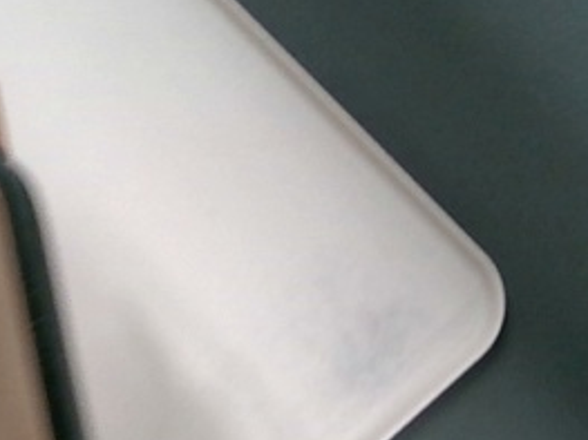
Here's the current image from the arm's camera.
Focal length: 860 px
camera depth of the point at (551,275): 44.2cm
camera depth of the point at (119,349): 45.0cm
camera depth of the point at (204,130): 46.8cm
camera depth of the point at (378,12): 47.3cm
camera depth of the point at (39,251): 20.5cm
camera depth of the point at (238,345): 44.6cm
